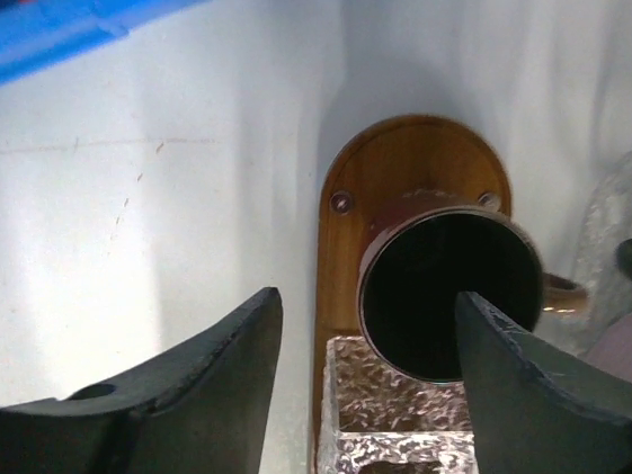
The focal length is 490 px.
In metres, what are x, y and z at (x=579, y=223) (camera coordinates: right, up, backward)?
(0.158, 0.008, -0.274)

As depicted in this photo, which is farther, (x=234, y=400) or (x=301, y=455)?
(x=301, y=455)

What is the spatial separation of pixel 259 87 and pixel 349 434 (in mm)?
173

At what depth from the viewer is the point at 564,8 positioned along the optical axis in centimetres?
24.2

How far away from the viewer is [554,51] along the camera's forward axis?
248mm

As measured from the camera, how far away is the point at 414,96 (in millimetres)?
255

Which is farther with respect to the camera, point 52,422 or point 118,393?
point 118,393

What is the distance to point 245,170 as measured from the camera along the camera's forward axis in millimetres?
266

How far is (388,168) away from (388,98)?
0.141ft

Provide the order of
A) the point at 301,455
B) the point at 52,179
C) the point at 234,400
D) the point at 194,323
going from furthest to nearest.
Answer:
the point at 301,455, the point at 194,323, the point at 52,179, the point at 234,400

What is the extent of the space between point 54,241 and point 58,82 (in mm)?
83

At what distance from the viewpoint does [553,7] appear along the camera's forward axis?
0.793 feet

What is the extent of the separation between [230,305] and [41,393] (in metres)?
0.125

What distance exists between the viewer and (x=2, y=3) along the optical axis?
24.0 centimetres

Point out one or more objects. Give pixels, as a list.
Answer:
- dark brown mug (448,300)

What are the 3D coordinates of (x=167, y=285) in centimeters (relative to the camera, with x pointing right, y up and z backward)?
(-8.2, -2.7, -28.4)

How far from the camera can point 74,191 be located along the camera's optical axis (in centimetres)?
26.9

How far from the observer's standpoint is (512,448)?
0.081m
